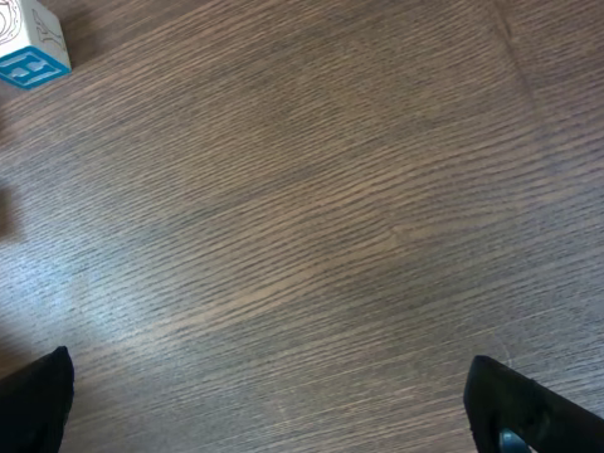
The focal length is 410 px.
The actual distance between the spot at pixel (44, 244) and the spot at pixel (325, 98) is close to 6 in.
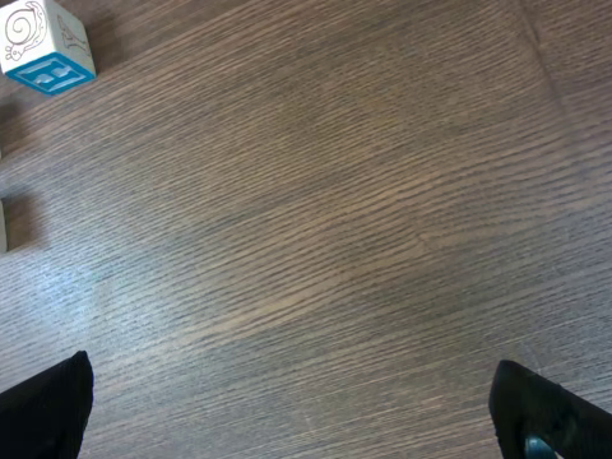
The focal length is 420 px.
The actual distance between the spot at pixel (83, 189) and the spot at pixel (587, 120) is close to 9 in.
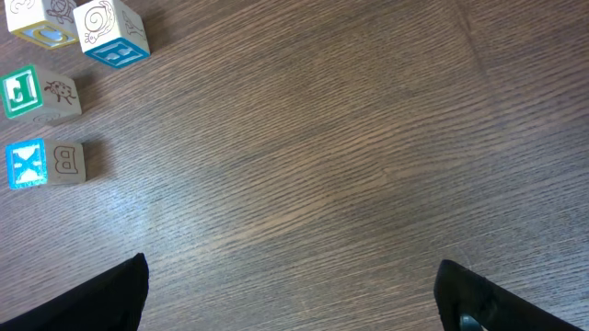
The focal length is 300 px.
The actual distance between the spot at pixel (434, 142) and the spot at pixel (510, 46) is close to 3 in.
